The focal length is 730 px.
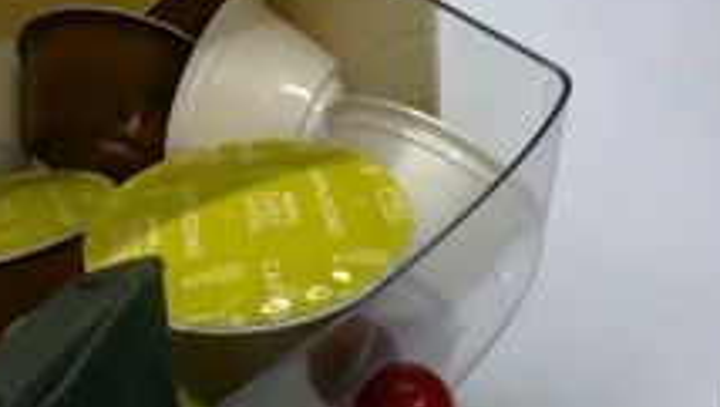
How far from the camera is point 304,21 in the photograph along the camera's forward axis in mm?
193

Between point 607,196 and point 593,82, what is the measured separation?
9.2 centimetres

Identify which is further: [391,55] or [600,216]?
[600,216]

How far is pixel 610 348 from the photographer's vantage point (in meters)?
0.28

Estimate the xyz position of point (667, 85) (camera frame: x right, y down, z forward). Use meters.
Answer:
(0.166, -0.063, 0.388)

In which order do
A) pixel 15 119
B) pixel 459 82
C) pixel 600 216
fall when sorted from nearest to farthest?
pixel 459 82
pixel 15 119
pixel 600 216

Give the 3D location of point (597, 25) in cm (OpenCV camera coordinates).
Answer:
(14.4, -10.7, 44.0)

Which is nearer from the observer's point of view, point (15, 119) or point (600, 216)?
point (15, 119)

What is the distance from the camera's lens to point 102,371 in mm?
77

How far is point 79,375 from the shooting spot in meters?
0.07

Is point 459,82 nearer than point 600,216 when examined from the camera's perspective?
Yes

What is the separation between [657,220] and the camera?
32.0 centimetres

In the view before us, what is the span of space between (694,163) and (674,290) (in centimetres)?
8.3

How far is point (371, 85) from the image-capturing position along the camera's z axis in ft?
0.61

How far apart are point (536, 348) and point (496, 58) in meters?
0.15

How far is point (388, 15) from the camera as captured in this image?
6.70 inches

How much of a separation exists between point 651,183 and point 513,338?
0.367 feet

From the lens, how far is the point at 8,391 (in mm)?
66

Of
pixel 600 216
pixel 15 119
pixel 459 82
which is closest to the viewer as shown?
pixel 459 82

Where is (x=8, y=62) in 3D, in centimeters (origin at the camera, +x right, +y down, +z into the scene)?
(-9.3, -3.7, 20.1)

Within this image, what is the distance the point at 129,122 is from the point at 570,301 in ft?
0.61

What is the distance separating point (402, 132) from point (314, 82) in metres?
0.03

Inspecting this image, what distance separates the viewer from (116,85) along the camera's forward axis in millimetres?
191
